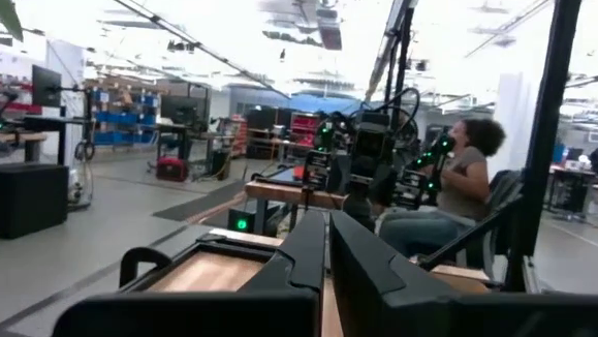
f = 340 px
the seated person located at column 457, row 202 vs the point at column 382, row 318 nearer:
the point at column 382, row 318
